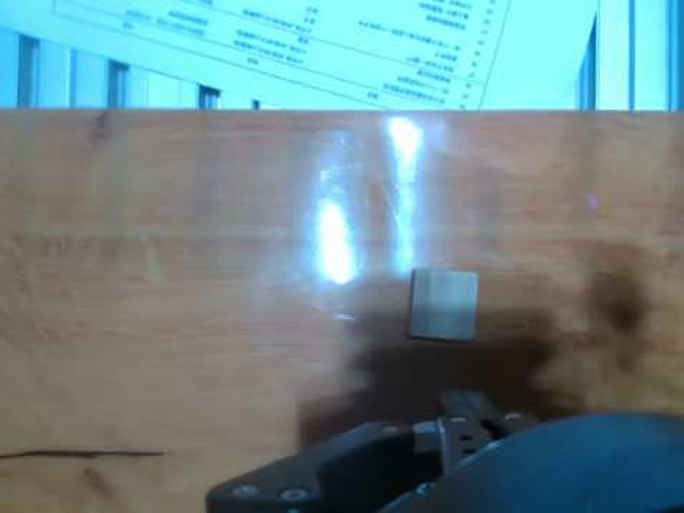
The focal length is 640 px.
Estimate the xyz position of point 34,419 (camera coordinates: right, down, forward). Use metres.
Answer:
(-0.147, 0.078, 0.313)

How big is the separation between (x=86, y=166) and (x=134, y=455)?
14.2 cm

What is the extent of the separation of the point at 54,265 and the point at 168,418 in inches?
3.64

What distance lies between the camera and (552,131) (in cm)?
31.3

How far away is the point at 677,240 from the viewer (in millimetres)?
309

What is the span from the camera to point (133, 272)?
0.315 m

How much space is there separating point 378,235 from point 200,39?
0.429 feet

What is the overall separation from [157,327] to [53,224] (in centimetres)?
7.2

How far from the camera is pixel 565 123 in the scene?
313 millimetres

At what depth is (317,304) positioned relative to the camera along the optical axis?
0.312 meters

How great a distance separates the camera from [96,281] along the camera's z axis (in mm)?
316

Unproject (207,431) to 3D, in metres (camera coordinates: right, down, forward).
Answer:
(-0.065, 0.084, 0.311)

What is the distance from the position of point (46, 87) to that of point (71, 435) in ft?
0.559

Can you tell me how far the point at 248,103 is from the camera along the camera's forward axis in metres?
0.319

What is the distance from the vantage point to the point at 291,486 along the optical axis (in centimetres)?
10.9

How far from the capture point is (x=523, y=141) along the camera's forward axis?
0.313m

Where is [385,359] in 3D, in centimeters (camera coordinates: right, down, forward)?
(2.1, 5.0, 31.1)

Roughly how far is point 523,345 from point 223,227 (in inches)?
6.16
